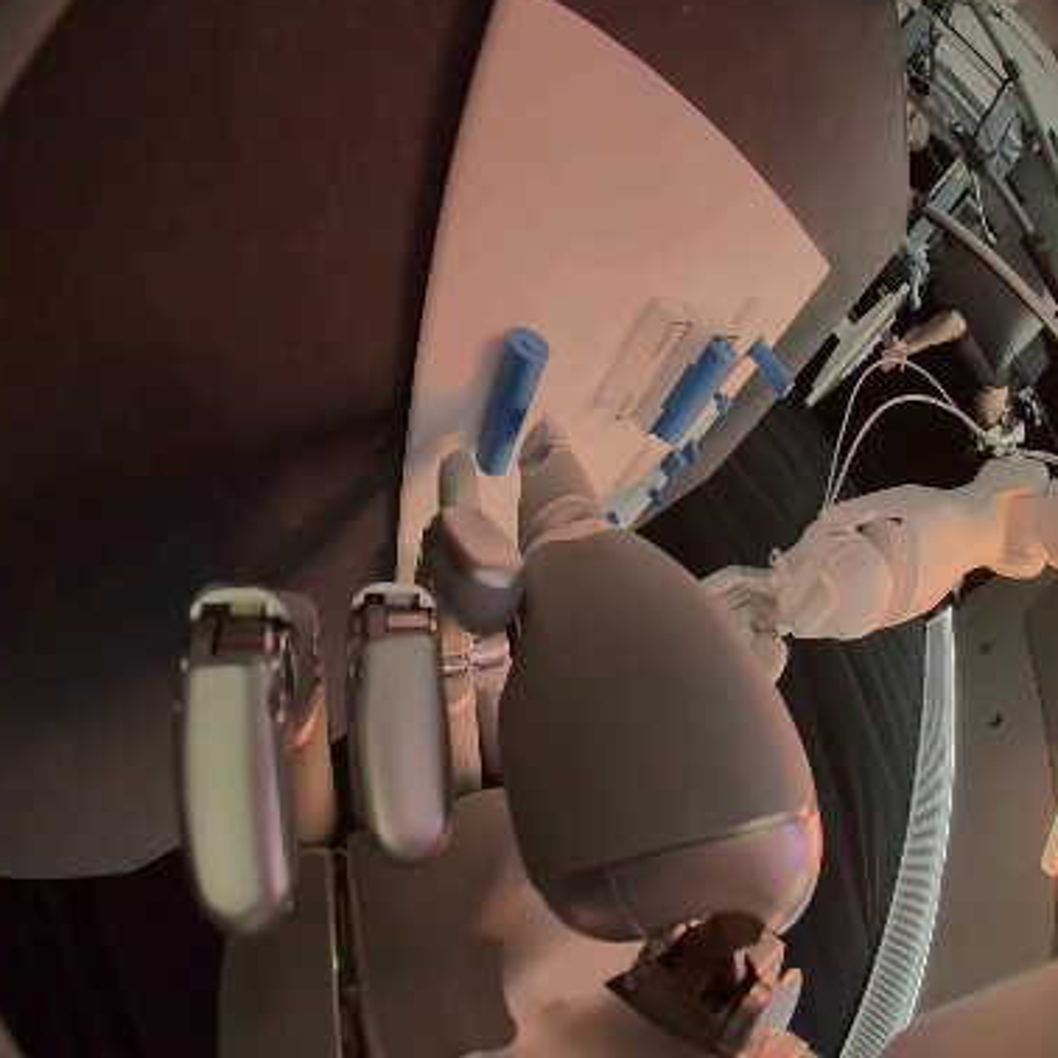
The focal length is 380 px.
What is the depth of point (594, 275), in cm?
11.9
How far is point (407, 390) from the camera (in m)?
0.111
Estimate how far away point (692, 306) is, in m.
0.171
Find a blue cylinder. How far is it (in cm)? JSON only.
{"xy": [527, 354], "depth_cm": 11.0}
